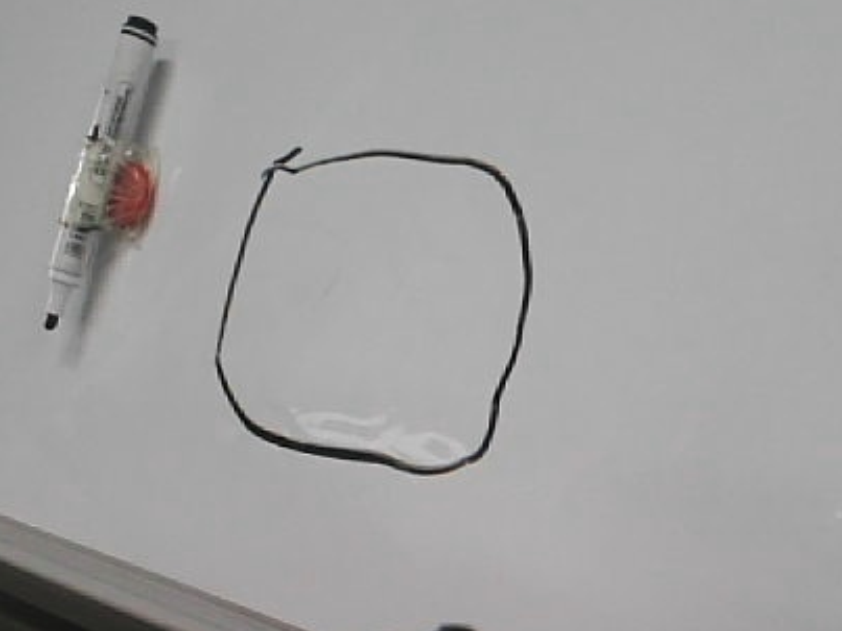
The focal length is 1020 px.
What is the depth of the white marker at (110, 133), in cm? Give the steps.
True size ≈ 14.0 cm
Edges: (48, 329), (147, 19)
Apparent size = √((147 - 48)² + (329 - 19)²) = 325 px
Depth = focal length · true size / apparent size = 1020 · 14.0 / 325 = 43.9 cm
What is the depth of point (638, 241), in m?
0.333
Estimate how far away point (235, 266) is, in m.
0.423
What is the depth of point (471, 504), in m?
0.354
